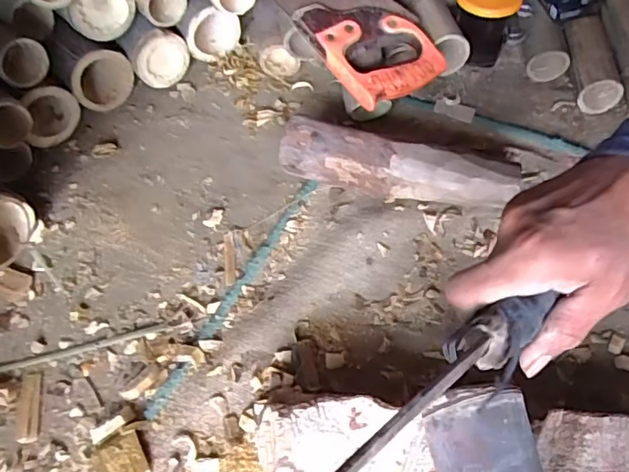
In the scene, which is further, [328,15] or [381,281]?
[328,15]

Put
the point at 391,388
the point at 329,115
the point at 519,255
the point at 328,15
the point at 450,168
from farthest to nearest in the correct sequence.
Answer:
the point at 329,115, the point at 328,15, the point at 450,168, the point at 391,388, the point at 519,255

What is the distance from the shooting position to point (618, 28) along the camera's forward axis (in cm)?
62.3

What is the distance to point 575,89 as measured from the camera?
0.640m

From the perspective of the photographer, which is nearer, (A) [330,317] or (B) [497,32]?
(A) [330,317]

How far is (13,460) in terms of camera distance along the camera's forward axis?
1.611ft

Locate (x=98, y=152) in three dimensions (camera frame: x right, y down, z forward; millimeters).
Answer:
(-249, -99, 664)

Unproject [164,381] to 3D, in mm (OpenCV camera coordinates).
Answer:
(-133, 130, 515)

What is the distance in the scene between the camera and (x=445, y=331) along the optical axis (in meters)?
0.516

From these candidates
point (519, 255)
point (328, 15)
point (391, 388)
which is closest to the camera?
point (519, 255)

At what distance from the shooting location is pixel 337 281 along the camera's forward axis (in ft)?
1.786

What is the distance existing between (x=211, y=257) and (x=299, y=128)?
0.162 metres

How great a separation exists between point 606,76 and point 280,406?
50.4 cm

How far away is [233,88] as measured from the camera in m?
0.703

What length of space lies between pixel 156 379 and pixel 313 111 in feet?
1.187

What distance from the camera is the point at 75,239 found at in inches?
24.11

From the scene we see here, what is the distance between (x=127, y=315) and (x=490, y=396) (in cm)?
35.8

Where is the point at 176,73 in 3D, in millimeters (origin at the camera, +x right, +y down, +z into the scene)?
(-171, -206, 703)

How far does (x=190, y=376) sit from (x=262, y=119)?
316 mm

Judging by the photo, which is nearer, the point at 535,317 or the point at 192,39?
the point at 535,317

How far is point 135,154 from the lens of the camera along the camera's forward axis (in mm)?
662

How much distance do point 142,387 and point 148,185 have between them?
9.20 inches

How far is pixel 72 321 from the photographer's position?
558 millimetres
